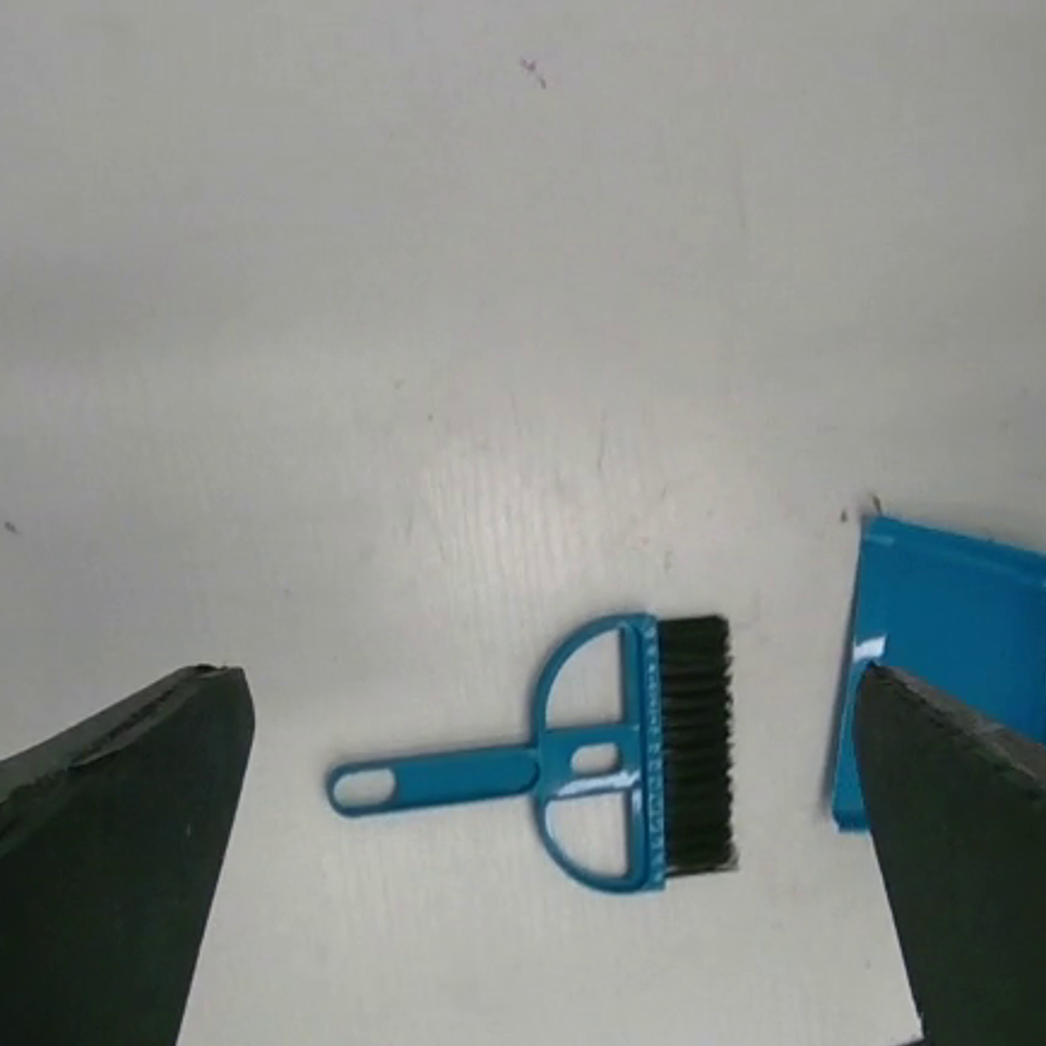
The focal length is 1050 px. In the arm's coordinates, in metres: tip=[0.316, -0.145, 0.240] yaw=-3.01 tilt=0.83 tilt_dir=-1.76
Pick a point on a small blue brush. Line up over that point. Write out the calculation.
Small blue brush: pixel (667, 777)
Where the gripper would land: (362, 546)
Offset right in the image ≈ 0.113 m
Offset up in the image ≈ -0.092 m
Image right, in the arm's axes = (cos(yaw), sin(yaw)) = (cos(-3.01), sin(-3.01)) = (-0.991, -0.131)
Image up, in the arm's axes = (-sin(yaw), cos(yaw)) = (0.131, -0.991)
Move = offset right * image right + offset up * image up = 0.113 * (-0.991, -0.131) + (-0.092) * (0.131, -0.991) = (-0.124, 0.076) m
New position = tip + move = (0.316, -0.145) + (-0.124, 0.076) = (0.192, -0.069) m
Length of the move = sqrt((-0.124)^2 + 0.076^2) = 0.145 m
Lined up already (within 0.02 m)? 0.145 >= 0.02, so no
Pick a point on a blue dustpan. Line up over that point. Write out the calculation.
Blue dustpan: pixel (987, 616)
Where the gripper would land: (362, 546)
Offset right in the image ≈ 0.258 m
Offset up in the image ≈ -0.035 m
Image right, in the arm's axes = (cos(yaw), sin(yaw)) = (cos(-3.01), sin(-3.01)) = (-0.991, -0.131)
Image up, in the arm's axes = (-sin(yaw), cos(yaw)) = (0.131, -0.991)
Move = offset right * image right + offset up * image up = 0.258 * (-0.991, -0.131) + (-0.035) * (0.131, -0.991) = (-0.260, 0.001) m
New position = tip + move = (0.316, -0.145) + (-0.260, 0.001) = (0.056, -0.144) m
Length of the move = sqrt((-0.260)^2 + 0.001^2) = 0.260 m
Lined up already (within 0.02 m)? 0.260 >= 0.02, so no
